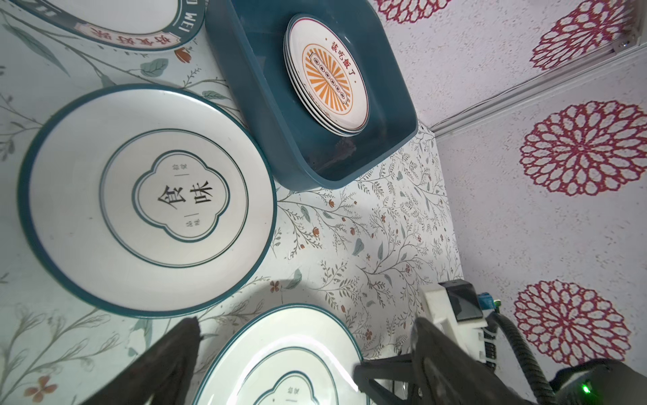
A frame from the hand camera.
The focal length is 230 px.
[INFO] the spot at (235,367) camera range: 7 in
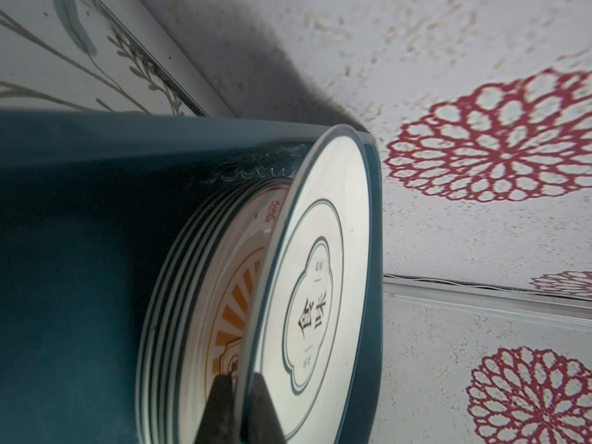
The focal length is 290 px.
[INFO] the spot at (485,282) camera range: 25 in
